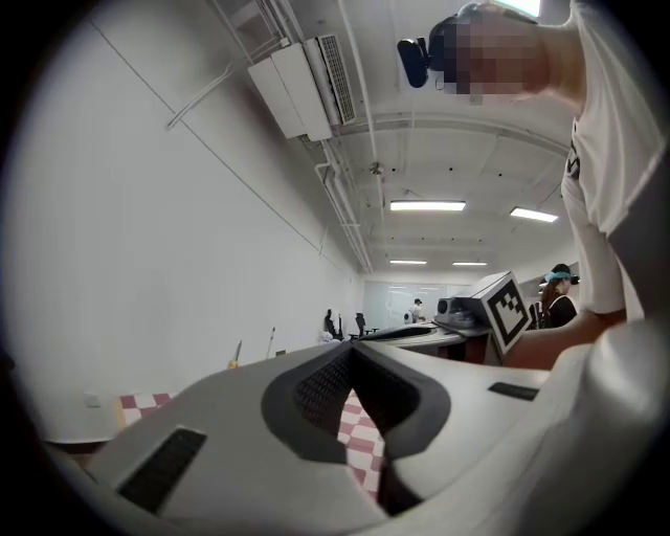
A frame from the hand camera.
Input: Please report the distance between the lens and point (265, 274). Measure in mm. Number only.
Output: 1493
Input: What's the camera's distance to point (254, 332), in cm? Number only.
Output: 136.7
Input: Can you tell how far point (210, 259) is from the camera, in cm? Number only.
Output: 95.4
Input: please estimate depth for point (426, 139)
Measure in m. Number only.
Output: 1.641
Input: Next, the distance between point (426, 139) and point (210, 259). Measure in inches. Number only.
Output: 107.5
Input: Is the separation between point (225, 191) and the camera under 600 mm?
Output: no
